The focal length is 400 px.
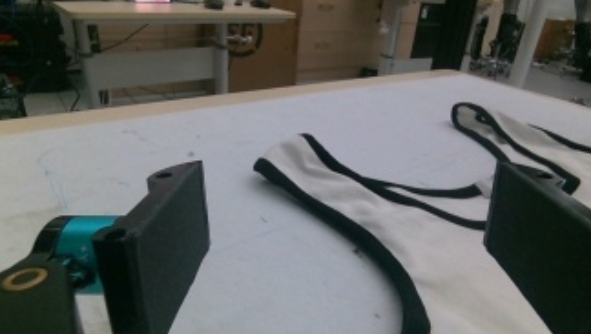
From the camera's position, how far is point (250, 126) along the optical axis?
36.4 centimetres

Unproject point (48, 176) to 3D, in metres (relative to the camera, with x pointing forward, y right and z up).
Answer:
(0.259, -0.158, -0.006)

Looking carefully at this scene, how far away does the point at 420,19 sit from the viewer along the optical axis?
115.02 inches

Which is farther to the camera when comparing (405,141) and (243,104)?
(243,104)

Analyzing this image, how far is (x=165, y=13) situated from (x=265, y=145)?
1180 millimetres

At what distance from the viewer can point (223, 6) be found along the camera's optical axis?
1.522m

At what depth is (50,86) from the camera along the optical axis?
2345 millimetres

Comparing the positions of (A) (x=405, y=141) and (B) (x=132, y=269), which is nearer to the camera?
(B) (x=132, y=269)

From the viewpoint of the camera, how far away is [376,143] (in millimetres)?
352

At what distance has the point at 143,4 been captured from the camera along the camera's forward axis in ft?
4.785

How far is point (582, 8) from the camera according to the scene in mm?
2047

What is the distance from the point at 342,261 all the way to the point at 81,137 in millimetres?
234

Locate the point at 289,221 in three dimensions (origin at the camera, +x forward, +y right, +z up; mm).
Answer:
(232, -3, -32)

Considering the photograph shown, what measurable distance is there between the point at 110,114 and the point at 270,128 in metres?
0.147

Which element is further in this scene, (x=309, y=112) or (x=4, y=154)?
(x=309, y=112)

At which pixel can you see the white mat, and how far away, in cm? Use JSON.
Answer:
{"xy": [272, 327], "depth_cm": 16.2}

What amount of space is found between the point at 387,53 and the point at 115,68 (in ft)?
4.638

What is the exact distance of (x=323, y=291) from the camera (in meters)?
0.183
